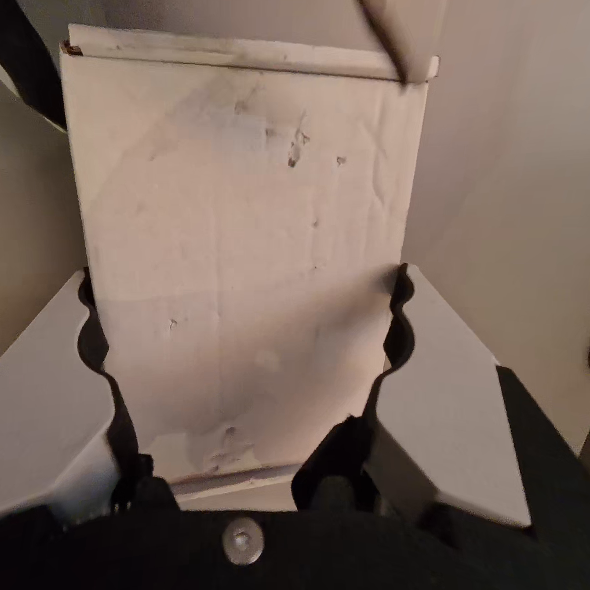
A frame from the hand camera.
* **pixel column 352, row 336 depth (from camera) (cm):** 14
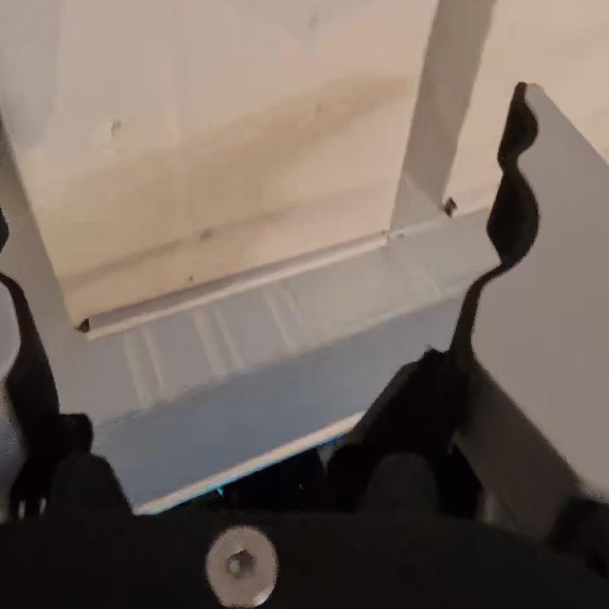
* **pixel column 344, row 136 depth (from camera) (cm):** 16
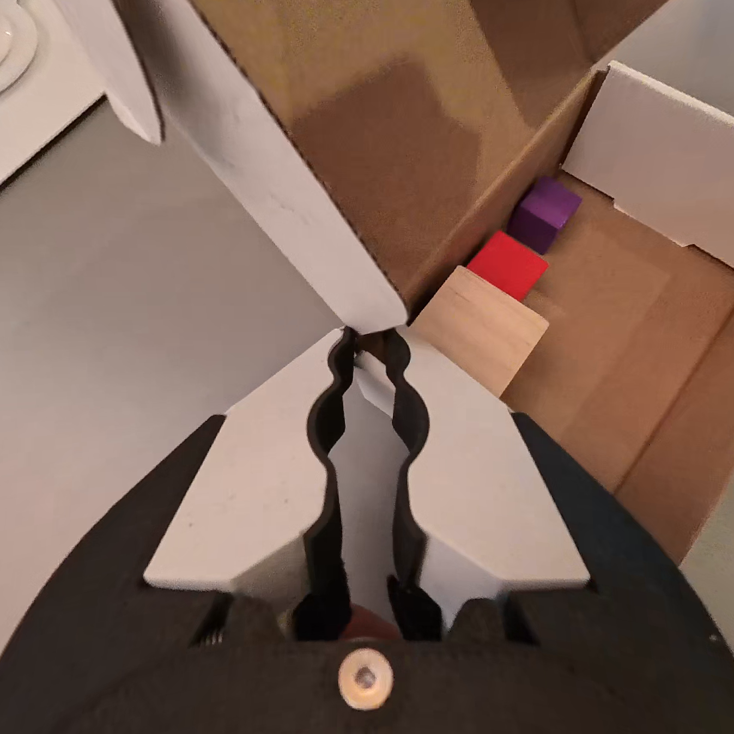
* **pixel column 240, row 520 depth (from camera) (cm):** 7
